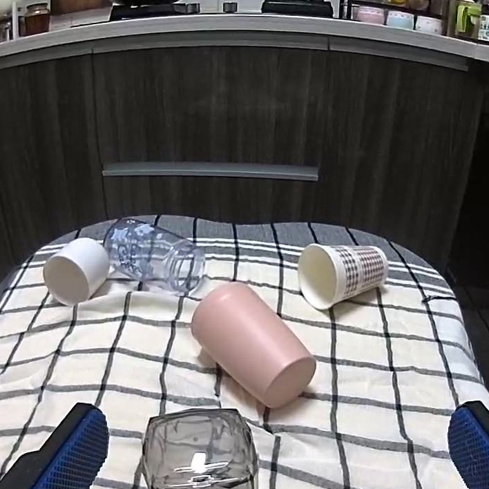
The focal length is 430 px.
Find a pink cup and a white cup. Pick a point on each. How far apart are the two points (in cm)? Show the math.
Pink cup: pixel (235, 327), depth ≈ 36.6 cm
White cup: pixel (73, 274), depth ≈ 44.2 cm
Offset in the image plane ≈ 20.0 cm
Depth offset = 44.2 − 36.6 = 7.6 cm
Total distance = √(offset in the image plane² + depth offset²) = √(20.0² + 7.6²) = 21.4 cm
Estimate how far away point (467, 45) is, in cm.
84.7
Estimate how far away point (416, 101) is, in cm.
96.2
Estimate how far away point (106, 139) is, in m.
1.031
